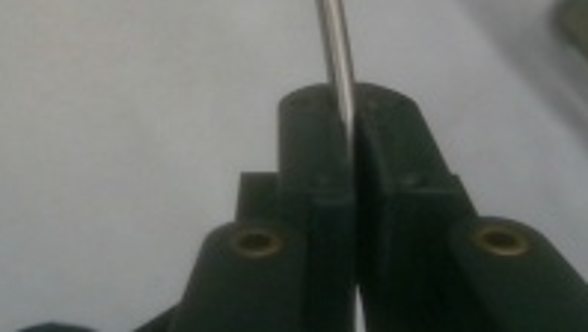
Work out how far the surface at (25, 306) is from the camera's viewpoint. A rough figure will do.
19 cm

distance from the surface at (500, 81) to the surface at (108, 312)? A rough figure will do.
14 cm

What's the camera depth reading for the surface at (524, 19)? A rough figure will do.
21 cm

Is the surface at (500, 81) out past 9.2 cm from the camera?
yes

